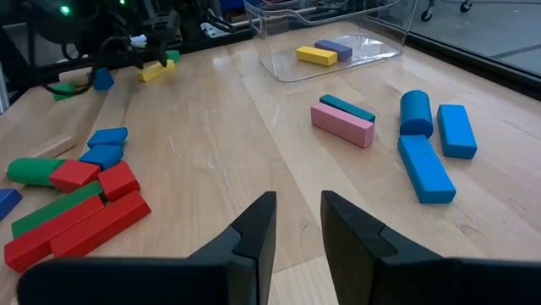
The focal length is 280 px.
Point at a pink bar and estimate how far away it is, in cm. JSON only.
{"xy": [342, 124], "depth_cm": 29.2}
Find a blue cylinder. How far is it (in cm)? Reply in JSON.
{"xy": [416, 113], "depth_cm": 27.2}
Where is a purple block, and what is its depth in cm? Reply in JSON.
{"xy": [325, 45], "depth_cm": 41.7}
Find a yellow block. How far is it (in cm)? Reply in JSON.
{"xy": [155, 70], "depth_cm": 53.0}
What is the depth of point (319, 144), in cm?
30.1
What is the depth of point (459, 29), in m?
2.957
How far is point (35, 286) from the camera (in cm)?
3.7
